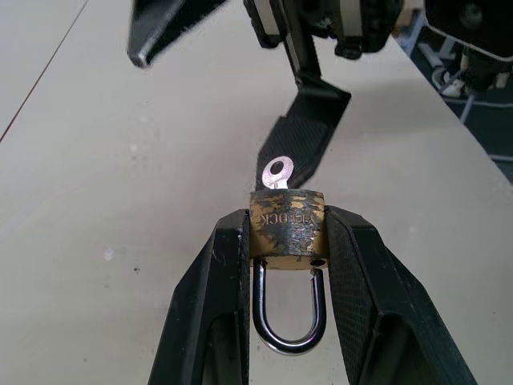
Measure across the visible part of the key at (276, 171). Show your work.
Actual size ≈ 1.0 cm
Edges: (264, 168), (290, 176)
Size in the image = √((290 - 264)² + (176 - 168)²) = 27 px
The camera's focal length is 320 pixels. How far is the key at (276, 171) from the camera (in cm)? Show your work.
Depth = focal length × actual size / size in the image = 320 × 1.0 / 27 = 11.9 cm
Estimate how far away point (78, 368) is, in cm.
14.1
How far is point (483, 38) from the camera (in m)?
0.103
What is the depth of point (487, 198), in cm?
22.2
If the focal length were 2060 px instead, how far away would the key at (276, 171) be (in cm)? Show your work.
Depth = focal length × actual size / size in the image = 2060 × 1.0 / 27 = 76.3 cm
